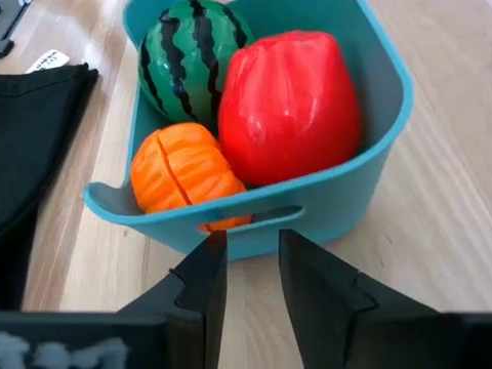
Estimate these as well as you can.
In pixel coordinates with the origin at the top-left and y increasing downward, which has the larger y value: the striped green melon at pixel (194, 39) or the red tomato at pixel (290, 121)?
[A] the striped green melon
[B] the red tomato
B
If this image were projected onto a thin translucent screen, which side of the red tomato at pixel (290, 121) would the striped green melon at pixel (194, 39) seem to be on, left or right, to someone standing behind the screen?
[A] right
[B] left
A
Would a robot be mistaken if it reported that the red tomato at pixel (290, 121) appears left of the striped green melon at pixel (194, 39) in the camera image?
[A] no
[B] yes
B
